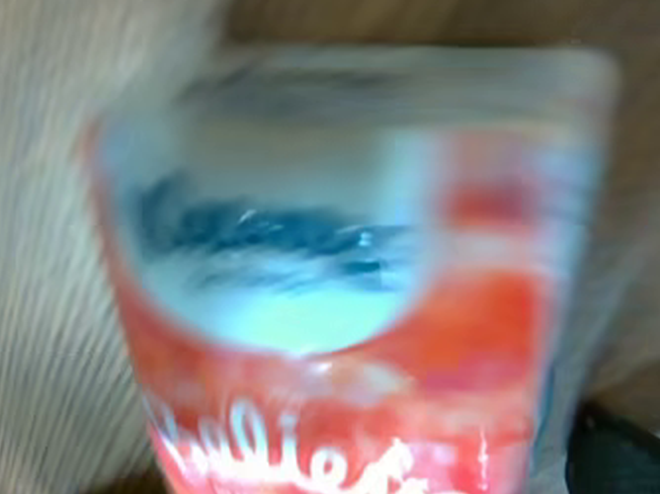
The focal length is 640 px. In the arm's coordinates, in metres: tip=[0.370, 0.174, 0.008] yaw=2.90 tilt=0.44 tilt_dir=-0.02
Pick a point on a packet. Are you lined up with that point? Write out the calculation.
Packet: at (340, 198)
Going straight down, the gripper lands at: (261, 434)
Offset right in the picture ≈ 0.011 m
Offset up in the picture ≈ 0.045 m
Picture right, in the arm's axes = (cos(yaw), sin(yaw)) = (cos(2.90), sin(2.90)) = (-0.971, 0.239)
Picture up, in the arm's axes = (-sin(yaw), cos(yaw)) = (-0.239, -0.971)
Move = offset right · picture right + offset up · picture up = 0.011 · (-0.971, 0.239) + 0.045 · (-0.239, -0.971) = (-0.021, -0.041) m
Goal = tip + move = (0.370, 0.174) + (-0.021, -0.041) = (0.349, 0.133) m
Distance to move = √((-0.021)² + (-0.041)²) = 0.046 m
Lined up (within 0.02 m)? 0.046 ≥ 0.02, so no
